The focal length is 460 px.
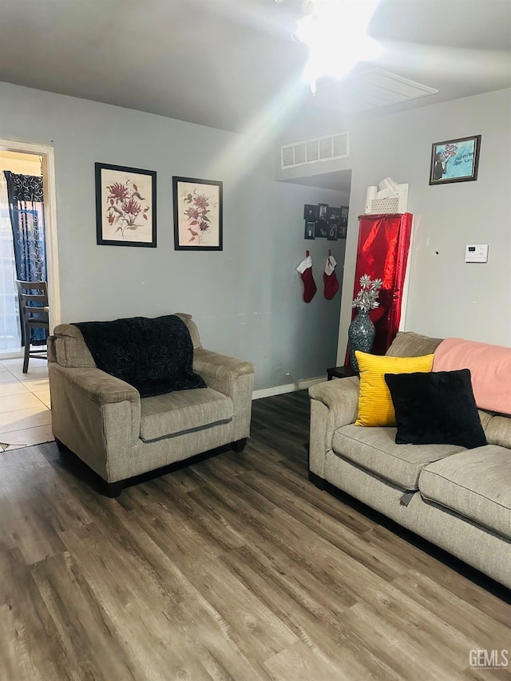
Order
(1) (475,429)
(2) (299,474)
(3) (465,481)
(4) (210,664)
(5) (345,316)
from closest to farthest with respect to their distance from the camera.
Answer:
(4) (210,664), (3) (465,481), (1) (475,429), (2) (299,474), (5) (345,316)

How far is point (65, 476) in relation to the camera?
110 inches

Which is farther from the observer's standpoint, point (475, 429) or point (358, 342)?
point (358, 342)

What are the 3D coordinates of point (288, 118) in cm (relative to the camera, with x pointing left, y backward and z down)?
(-25, -346, -167)

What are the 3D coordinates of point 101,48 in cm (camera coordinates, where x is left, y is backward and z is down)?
(78, -232, -148)

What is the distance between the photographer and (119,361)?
9.77 ft

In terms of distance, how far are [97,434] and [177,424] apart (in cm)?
45

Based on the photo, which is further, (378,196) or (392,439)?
(378,196)

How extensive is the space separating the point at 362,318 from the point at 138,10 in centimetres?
211

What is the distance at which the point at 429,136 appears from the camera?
9.92ft

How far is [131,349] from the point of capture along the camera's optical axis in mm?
3055

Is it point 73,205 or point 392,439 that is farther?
point 73,205

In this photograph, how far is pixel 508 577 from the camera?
1.82 m

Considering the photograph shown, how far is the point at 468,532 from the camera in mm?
1947

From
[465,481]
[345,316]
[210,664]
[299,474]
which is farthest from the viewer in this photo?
[345,316]

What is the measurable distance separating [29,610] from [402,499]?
165cm

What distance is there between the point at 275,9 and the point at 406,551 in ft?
8.08

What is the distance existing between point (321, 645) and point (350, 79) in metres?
2.76

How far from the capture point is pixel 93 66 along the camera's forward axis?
8.39ft

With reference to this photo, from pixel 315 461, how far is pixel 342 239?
9.22 ft

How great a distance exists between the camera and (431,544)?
217 cm

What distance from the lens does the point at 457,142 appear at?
288 cm

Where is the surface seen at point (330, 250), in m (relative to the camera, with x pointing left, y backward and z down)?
(-0.76, -4.70, -0.92)
